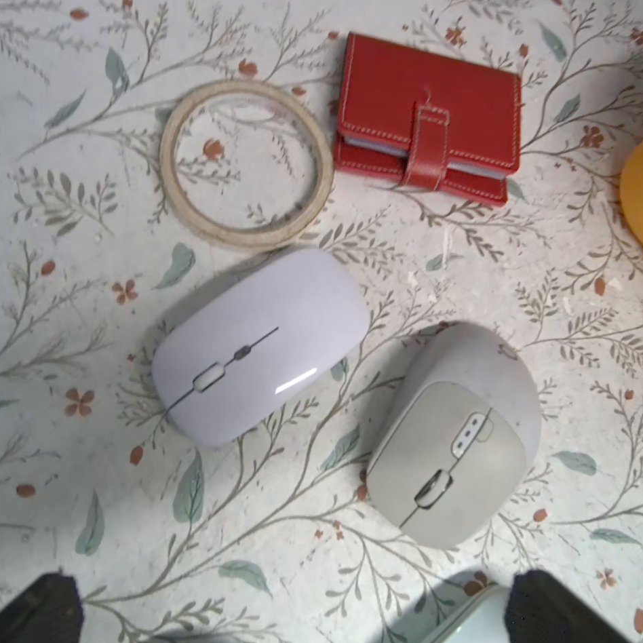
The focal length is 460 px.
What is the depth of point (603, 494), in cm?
24.4
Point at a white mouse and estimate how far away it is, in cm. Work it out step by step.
Location: (462, 433)
Edges: (391, 521), (516, 355)
Span in pixels = √((516 − 391)² + (521 − 355)²) = 208 px
True span ≈ 9.6 cm
Distance from the camera = focal length × true span ÷ span in pixels = 460 × 9.6 ÷ 208 = 21.2 cm
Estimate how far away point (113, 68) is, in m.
0.251
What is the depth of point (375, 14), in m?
0.284
